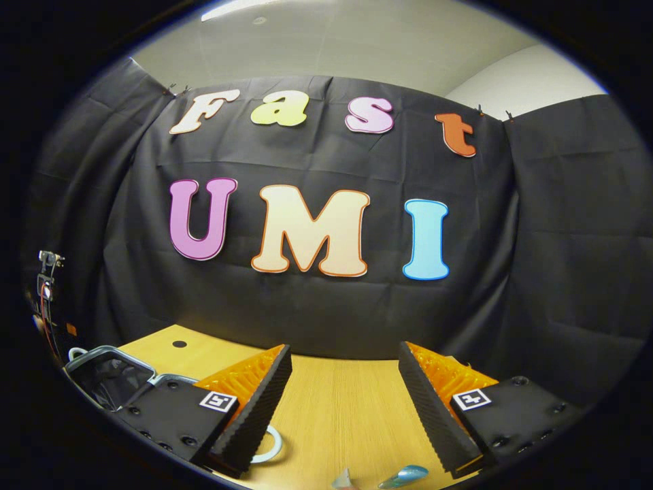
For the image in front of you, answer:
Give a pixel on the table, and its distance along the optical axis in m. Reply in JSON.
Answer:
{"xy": [333, 401], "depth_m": 0.450}

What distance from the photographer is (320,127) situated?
74.2 cm

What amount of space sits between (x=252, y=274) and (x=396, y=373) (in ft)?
2.056

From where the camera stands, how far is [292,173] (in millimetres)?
713

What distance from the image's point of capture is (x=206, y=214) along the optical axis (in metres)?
0.686

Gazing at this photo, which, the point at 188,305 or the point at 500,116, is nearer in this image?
the point at 188,305

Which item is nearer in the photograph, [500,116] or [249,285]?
[249,285]

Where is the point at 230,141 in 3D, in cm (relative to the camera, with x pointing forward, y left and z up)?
(70.9, 38.6, 46.2)

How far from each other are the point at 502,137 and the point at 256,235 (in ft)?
4.330

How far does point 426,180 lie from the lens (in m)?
0.737

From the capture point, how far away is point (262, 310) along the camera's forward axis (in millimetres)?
692

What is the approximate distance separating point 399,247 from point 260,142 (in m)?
0.681

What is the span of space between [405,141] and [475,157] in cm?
35.8

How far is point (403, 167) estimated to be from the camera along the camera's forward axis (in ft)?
2.424

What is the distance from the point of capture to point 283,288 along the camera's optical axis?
696 millimetres

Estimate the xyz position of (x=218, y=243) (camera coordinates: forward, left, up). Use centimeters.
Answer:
(67.0, 36.4, 0.6)

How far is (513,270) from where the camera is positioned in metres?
0.708
